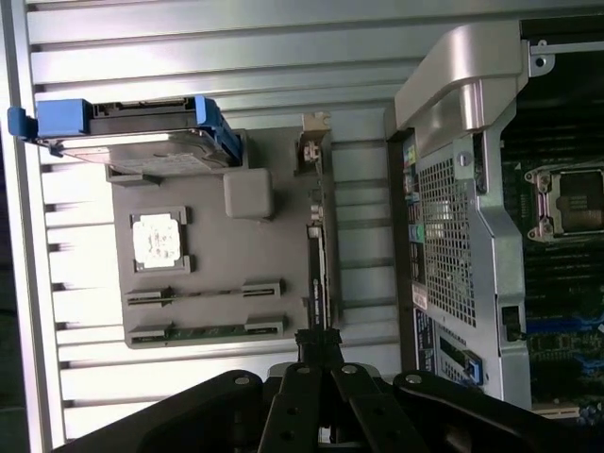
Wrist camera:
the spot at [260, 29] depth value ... 36.8 centimeters
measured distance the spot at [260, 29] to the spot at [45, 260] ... 31.5 centimeters
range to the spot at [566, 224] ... 35.4 centimeters
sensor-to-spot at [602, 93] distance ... 32.8 centimeters
